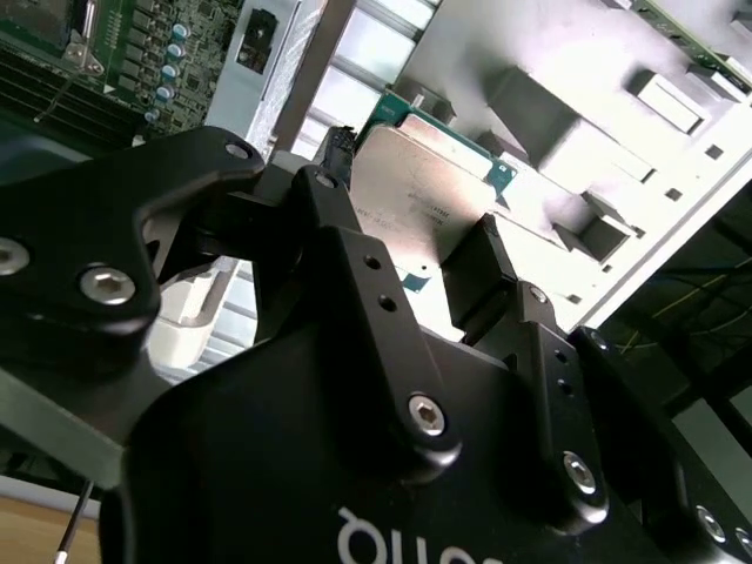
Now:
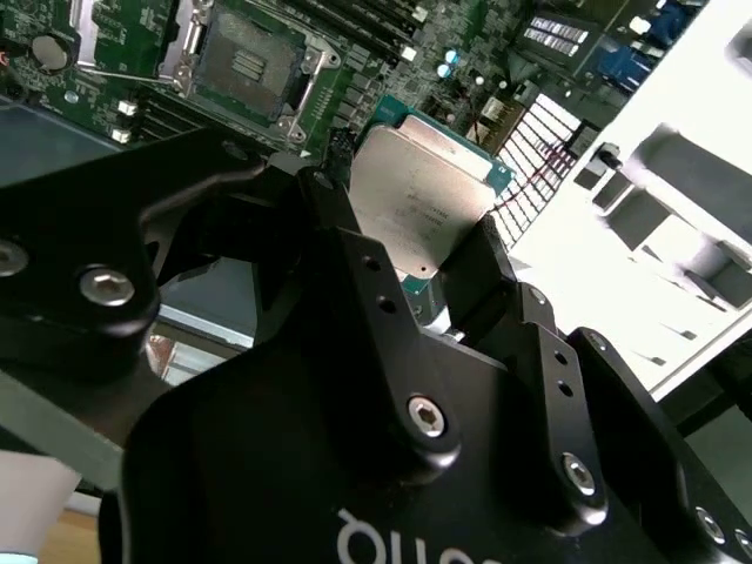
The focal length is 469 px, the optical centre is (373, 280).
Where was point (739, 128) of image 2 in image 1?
[580, 60]
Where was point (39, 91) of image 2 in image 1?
out of view
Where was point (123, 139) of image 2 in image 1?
out of view
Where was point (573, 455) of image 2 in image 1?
on the gripper
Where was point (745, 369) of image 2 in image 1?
[715, 359]
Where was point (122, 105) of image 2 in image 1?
out of view
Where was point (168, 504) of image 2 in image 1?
on the gripper
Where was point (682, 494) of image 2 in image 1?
on the gripper
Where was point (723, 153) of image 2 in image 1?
[568, 88]
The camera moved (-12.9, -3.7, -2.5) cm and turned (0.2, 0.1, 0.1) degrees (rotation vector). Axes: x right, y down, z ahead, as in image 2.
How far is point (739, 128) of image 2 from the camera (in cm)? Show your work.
Same point in image 1: (580, 60)
Lens distortion: small
Corrected for the turn = (580, 60) rotated by (-0.2, -0.1, -0.1) degrees = (578, 62)
Disparity in x = 578 − 739 = -161 px
Pixels from centre = 578 − 373 = 205 px
Depth = (focal length × move right − pixels from centre × move ahead) ÷ disparity = (469 × (-12.9) − 205 × (-2.5)) ÷ (-161) = (-6050.1 − (-512.5)) ÷ (-161) = -5537.6 ÷ (-161) = 34.4 cm
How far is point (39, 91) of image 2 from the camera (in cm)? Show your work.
Same point in image 1: out of view, so can't triangulate
Estimated depth ≈ 30.7 cm
